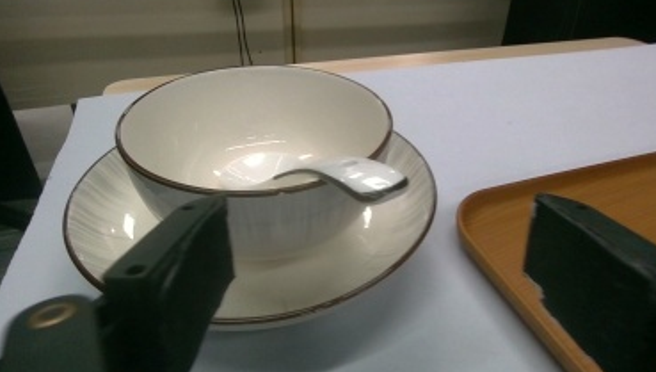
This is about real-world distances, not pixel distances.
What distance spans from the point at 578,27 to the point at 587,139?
51.96 inches

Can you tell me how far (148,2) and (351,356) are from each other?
132.7 centimetres

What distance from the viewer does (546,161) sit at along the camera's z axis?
0.906 ft

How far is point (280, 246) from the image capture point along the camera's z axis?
149mm

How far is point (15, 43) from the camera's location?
1.141m

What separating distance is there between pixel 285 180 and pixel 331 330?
68 mm

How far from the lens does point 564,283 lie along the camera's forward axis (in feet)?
0.261

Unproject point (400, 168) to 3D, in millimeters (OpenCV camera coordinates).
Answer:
(43, -10, 225)

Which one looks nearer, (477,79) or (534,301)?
(534,301)

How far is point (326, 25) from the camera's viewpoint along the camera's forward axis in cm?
143.8

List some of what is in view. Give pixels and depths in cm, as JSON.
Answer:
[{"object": "bowl", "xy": [253, 155], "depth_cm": 21.6}]

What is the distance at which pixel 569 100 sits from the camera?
365 millimetres

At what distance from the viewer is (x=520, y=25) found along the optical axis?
1321 mm

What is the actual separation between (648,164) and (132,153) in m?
0.319

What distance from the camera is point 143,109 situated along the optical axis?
0.176 m

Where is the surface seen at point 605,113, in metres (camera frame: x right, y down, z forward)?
(0.255, -0.067, 0.344)

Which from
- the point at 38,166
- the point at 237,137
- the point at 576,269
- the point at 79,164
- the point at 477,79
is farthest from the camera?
the point at 38,166

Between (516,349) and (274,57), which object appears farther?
(274,57)
